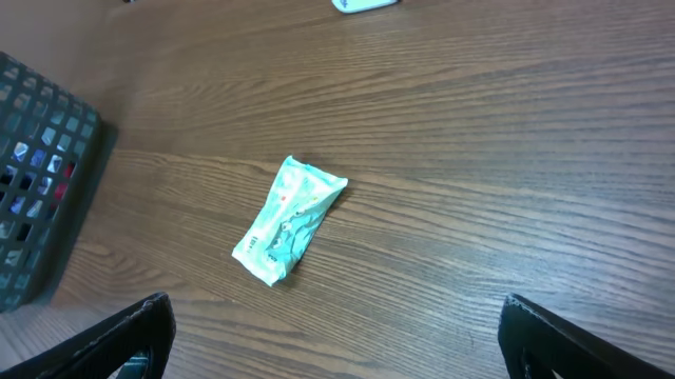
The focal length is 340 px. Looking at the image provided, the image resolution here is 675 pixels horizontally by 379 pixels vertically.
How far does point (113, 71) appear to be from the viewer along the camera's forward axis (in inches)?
28.96

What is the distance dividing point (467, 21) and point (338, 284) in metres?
0.294

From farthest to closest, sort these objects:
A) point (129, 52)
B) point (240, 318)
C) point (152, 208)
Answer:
point (129, 52), point (152, 208), point (240, 318)

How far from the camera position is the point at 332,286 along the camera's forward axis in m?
0.320

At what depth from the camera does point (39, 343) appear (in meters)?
0.521

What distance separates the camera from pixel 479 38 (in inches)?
13.15

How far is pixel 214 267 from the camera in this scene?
0.400 meters

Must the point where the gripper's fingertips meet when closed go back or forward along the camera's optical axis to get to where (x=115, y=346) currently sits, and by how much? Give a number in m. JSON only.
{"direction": "back", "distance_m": 0.024}

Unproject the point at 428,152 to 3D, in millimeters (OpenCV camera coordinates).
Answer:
(88, -33, 319)

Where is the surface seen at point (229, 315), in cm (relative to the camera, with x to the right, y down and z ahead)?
(-11.3, 13.8, 36.7)

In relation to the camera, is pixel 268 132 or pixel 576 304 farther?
pixel 268 132

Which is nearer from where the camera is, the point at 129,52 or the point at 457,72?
the point at 457,72

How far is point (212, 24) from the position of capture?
59.5 cm

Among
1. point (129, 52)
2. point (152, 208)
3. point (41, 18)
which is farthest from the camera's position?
point (41, 18)

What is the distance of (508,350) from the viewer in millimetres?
90

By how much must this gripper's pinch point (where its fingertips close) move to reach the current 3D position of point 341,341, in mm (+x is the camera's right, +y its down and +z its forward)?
(6, 100, 204)

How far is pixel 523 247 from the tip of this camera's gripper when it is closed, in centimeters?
21.6

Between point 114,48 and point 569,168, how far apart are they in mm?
907

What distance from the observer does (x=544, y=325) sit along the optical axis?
0.246 feet

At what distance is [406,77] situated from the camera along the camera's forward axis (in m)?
0.359

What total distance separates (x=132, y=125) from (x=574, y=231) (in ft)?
2.181

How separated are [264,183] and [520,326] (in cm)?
34.9

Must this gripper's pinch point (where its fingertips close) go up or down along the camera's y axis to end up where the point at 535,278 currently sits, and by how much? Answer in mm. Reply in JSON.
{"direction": "down", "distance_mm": 31}

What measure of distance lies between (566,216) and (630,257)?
0.044 meters

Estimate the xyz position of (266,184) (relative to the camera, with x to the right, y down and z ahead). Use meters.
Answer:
(-0.080, -0.004, 0.404)

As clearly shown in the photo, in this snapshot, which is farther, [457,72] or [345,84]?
[345,84]

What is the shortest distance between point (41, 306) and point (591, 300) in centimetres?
73.6
